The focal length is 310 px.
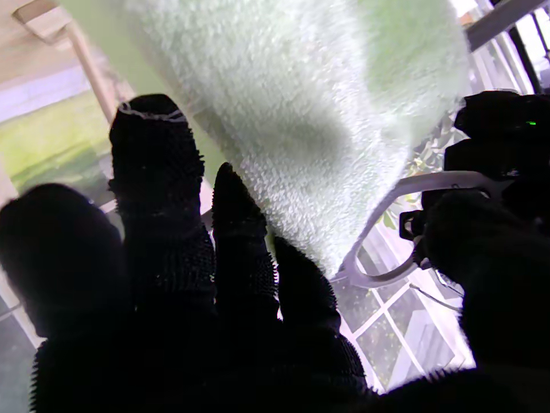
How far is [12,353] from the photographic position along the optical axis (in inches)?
16.55

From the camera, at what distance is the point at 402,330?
2.038ft

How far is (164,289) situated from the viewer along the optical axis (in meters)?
0.077

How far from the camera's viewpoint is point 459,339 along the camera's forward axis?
669 millimetres

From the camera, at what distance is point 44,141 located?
0.453 metres

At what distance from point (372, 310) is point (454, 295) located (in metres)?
0.215

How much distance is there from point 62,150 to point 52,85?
0.342 ft

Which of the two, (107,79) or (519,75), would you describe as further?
(519,75)

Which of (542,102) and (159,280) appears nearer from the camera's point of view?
(159,280)

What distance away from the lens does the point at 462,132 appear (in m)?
0.176

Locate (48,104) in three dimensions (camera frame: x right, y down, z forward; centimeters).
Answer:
(-34.4, -15.5, 46.1)

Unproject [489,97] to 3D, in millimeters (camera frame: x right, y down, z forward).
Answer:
(111, -56, 166)

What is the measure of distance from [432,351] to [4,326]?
741 mm

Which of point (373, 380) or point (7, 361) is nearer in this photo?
point (7, 361)

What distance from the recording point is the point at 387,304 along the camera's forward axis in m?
0.616

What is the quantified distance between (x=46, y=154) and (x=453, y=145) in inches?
20.47

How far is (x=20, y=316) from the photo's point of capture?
0.425m
